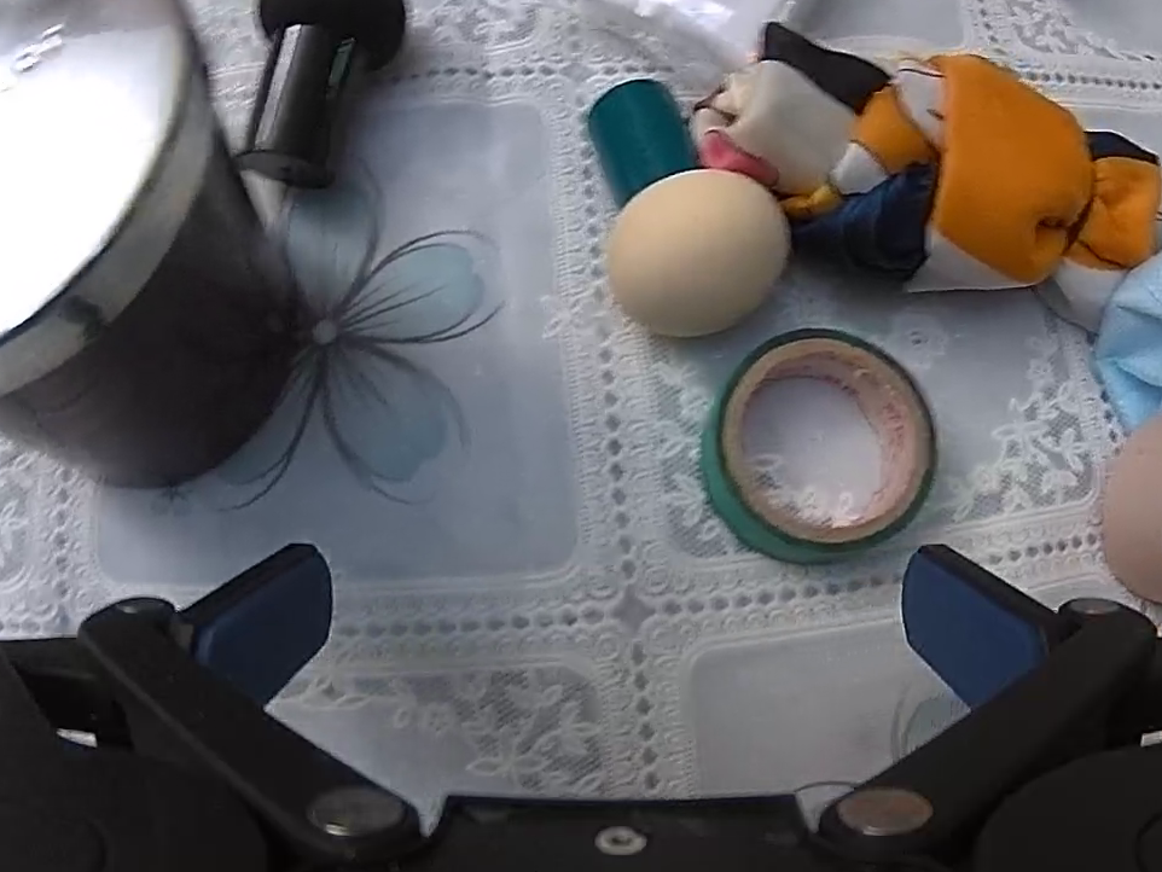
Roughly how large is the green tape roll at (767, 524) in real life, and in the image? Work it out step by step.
True span ≈ 5.0 cm
Edge pixels: (774, 557), (866, 343)
Apparent span = √((866 - 774)² + (557 - 343)²) = 233 px
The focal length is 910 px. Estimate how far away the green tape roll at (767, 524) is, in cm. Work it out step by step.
Depth = focal length · true span / apparent span = 910 · 5.0 / 233 = 19.5 cm
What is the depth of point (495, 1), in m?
0.237
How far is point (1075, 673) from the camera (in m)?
0.080
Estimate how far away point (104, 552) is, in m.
0.175
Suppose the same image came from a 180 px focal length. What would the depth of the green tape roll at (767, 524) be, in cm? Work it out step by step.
Depth = focal length · true span / apparent span = 180 · 5.0 / 233 = 3.9 cm
